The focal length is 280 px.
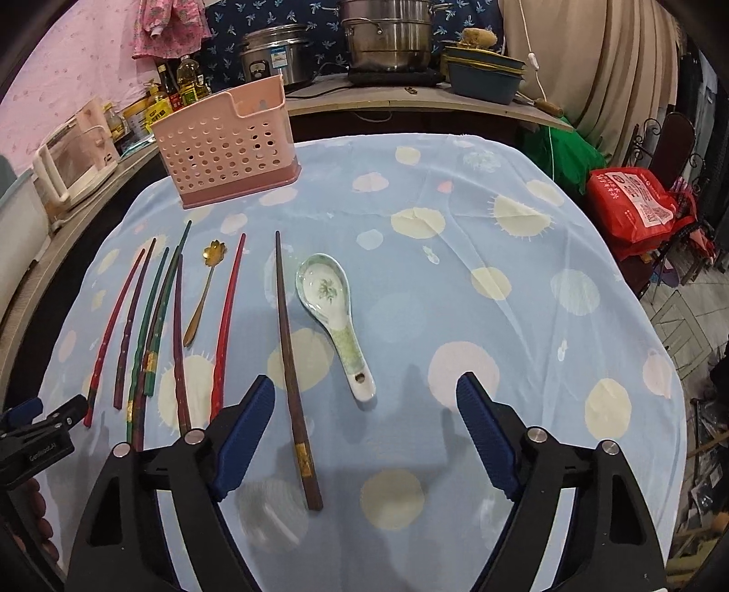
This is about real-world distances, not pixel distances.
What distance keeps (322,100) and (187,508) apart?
751 mm

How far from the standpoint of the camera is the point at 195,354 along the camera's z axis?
0.626 ft

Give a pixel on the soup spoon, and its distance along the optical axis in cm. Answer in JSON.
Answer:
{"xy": [333, 310], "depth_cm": 20.1}

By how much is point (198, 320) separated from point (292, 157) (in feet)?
0.799

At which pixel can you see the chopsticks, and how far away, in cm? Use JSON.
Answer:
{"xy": [287, 346], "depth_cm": 18.7}

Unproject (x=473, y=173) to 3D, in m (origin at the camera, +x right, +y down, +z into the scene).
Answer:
(0.129, -0.160, 0.298)

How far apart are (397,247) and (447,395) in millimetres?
131

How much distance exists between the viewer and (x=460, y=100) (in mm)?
525

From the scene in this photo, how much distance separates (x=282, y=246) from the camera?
25.4cm

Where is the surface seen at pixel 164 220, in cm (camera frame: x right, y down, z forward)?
(-30.0, -12.8, 32.8)

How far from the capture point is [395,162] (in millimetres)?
331

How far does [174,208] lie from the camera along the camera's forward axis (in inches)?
13.62

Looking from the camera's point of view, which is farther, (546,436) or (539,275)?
(539,275)

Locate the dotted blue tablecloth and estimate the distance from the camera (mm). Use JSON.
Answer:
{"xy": [456, 283], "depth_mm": 208}

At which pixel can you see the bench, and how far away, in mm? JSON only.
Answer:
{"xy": [501, 283], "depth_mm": 203}

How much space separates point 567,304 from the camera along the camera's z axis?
0.183 m

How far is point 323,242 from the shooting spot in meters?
0.250

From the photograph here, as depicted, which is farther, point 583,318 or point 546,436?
point 583,318

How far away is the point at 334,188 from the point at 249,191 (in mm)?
120

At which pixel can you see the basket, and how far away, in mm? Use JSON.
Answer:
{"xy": [228, 150], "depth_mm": 284}

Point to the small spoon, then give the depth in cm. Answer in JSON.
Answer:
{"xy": [203, 292], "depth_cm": 23.0}

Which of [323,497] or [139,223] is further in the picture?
[139,223]

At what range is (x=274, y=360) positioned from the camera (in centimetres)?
18.4
